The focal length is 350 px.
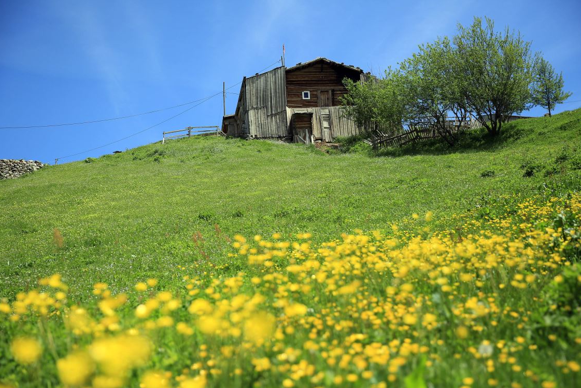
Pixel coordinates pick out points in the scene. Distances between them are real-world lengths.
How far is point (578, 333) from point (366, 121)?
39742 millimetres

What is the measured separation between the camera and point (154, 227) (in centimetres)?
1319

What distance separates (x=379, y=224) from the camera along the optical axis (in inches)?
403

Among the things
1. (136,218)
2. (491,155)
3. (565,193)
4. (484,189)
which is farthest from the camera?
(491,155)

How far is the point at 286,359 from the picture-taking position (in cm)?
308

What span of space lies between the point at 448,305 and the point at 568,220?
356cm

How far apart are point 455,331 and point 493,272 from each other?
4.86 ft

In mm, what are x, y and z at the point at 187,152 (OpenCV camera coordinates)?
(-10870, -4434, 36578)

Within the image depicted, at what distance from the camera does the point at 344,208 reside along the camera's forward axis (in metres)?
12.7

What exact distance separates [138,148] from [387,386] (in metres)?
44.9

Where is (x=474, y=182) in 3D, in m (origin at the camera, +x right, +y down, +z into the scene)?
(7.36, -0.45, 13.79)

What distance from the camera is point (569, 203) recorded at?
303 inches

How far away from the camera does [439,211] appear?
10.5 metres

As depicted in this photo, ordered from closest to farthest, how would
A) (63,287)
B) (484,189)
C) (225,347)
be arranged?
(225,347)
(63,287)
(484,189)

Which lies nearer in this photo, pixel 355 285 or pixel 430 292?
pixel 355 285

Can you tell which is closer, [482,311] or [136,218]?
[482,311]

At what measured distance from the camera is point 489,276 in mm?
4638

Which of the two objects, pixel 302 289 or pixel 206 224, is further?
pixel 206 224

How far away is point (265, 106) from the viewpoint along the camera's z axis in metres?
44.0

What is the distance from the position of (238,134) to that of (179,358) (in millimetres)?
51354

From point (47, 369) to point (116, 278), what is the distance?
17.6 feet

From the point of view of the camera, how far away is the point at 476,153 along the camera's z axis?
76.2 feet

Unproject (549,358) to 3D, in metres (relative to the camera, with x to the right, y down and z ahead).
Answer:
(2.21, 1.40, 2.96)
